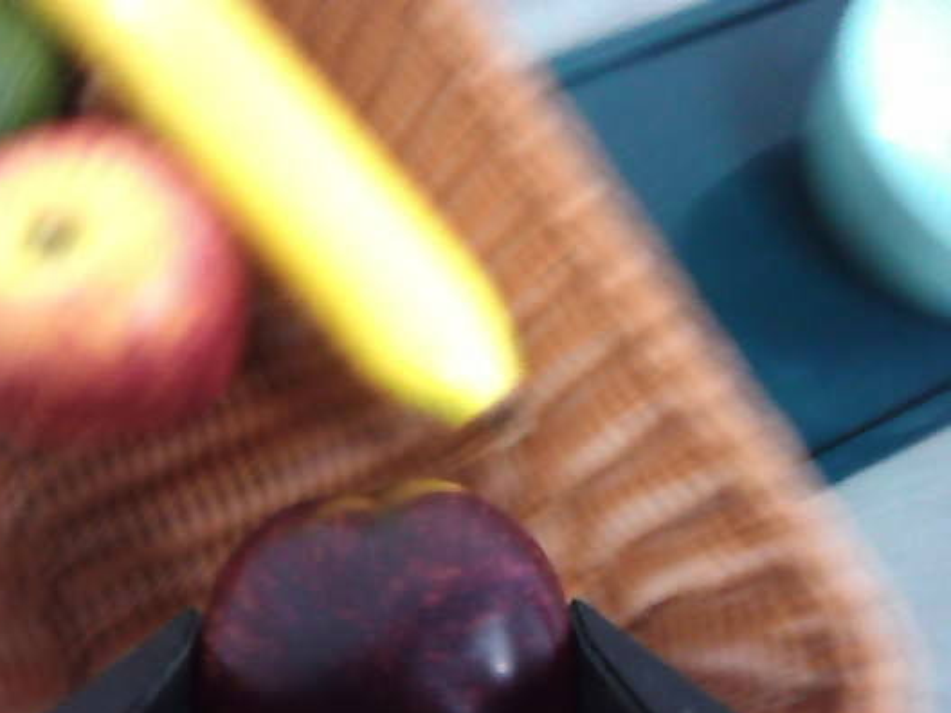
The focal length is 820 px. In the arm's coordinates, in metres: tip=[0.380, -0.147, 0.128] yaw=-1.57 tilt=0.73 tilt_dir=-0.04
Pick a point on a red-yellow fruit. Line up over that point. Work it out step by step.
Red-yellow fruit: pixel (69, 279)
Going straight down, the gripper lands at: (394, 630)
Error right in the image ≈ -0.063 m
Error up in the image ≈ 0.071 m
Image right, in the arm's axes = (cos(yaw), sin(yaw)) = (cos(-1.57), sin(-1.57)) = (0.001, -1.000)
Image up, in the arm's axes = (-sin(yaw), cos(yaw)) = (1.000, 0.001)
Move = error right · image right + error up · image up = -0.063 · (0.001, -1.000) + 0.071 · (1.000, 0.001) = (0.071, 0.063) m
Goal = tip + move = (0.380, -0.147) + (0.071, 0.063) = (0.451, -0.084) m
Distance to move = √(0.071² + 0.063²) = 0.095 m
Lined up to begin with (within 0.02 m)? 0.095 ≥ 0.02, so no
